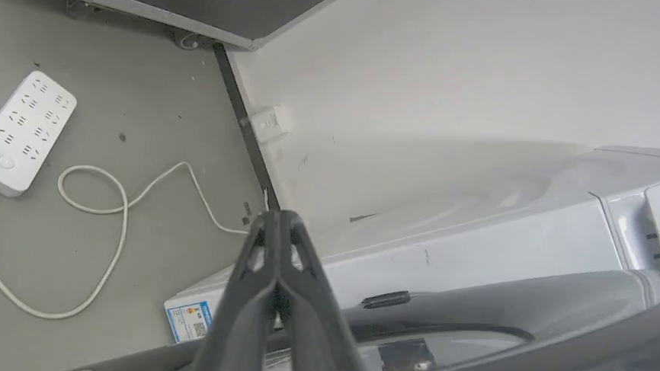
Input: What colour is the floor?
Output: Grey
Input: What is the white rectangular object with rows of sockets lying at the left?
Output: A power strip
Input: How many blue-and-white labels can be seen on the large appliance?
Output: One
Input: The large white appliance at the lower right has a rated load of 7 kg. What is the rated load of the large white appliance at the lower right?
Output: The appliance has a rated load of 7 kg.
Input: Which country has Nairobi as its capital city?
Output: Nairobi is the capital city of Kenya.
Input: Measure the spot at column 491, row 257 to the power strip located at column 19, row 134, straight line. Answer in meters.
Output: roughly 0.788 metres
